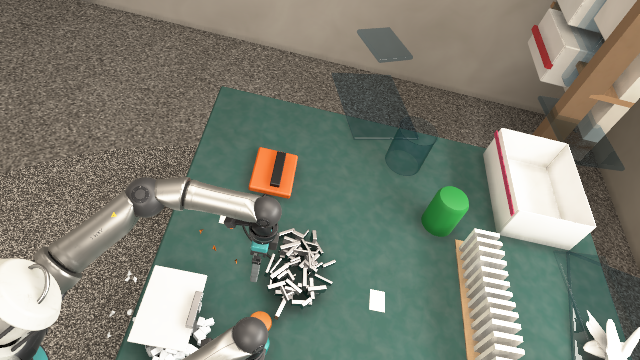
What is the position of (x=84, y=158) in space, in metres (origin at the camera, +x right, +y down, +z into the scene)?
(-1.246, -0.114, 2.509)

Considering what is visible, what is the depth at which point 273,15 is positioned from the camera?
328.7 cm

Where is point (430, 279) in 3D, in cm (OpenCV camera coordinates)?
(37.1, 33.4, 159.1)

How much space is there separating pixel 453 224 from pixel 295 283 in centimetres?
59.9

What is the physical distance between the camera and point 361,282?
152.7 centimetres

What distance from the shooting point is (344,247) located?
1598mm

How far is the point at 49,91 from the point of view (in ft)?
9.030

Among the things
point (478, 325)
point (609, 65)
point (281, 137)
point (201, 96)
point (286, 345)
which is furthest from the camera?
point (201, 96)

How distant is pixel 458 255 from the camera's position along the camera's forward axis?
5.487ft

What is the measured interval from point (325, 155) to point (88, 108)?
5.408 feet

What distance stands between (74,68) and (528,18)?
9.540 feet

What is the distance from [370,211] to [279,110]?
1.912 ft

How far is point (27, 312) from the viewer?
0.724 meters

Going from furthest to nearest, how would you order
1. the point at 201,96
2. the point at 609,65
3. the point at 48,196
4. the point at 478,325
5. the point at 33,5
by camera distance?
the point at 33,5 → the point at 201,96 → the point at 48,196 → the point at 609,65 → the point at 478,325

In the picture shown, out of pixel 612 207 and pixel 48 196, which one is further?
pixel 612 207

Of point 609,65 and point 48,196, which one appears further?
point 48,196

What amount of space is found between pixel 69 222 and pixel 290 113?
1210 mm

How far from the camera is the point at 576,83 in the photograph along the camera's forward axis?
2186 mm

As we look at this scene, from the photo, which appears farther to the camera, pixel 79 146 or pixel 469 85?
pixel 469 85

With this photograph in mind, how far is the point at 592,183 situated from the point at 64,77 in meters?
3.502

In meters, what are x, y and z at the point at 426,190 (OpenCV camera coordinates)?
(0.415, 0.041, 1.848)

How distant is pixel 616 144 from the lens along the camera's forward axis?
328.0 centimetres

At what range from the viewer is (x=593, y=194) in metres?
3.206
